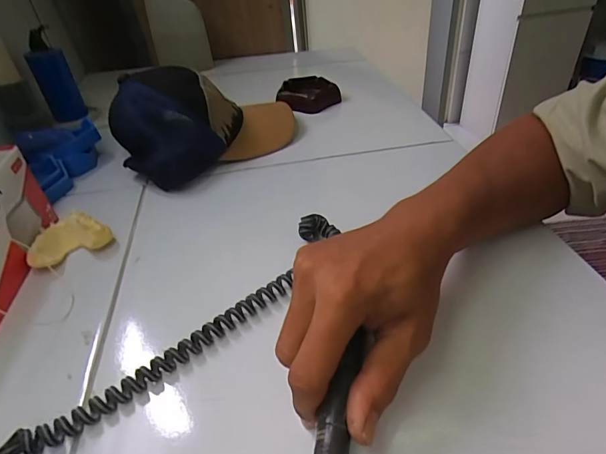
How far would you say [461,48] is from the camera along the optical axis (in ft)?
7.097

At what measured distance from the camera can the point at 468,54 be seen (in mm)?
2254

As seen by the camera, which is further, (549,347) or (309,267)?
(549,347)

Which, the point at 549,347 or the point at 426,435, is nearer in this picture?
the point at 426,435

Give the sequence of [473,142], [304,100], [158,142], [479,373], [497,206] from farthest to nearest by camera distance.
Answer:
[473,142], [304,100], [158,142], [497,206], [479,373]

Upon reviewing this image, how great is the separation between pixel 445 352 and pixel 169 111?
38.9 centimetres

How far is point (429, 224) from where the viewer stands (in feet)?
0.856

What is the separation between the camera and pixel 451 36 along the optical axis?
1223 mm

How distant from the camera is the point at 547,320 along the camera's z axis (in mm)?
300

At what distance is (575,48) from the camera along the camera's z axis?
2.015 m

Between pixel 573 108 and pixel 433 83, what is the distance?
1110mm

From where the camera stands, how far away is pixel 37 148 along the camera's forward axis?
0.493m

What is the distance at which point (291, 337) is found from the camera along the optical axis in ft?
0.784

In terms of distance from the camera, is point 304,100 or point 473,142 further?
point 473,142

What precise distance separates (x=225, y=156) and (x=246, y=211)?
0.077 m

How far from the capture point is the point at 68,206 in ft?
1.564

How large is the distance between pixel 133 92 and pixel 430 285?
407mm

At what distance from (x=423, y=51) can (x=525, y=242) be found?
1.517 metres

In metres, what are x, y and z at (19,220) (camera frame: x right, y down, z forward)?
(-0.256, -0.006, 0.375)

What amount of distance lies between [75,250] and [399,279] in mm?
322

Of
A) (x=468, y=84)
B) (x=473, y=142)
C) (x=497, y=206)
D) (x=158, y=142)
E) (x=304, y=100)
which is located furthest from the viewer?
(x=473, y=142)

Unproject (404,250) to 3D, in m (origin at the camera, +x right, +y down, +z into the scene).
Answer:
(0.063, 0.015, 0.243)

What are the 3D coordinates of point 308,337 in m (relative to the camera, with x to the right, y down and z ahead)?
(0.003, 0.061, 0.218)
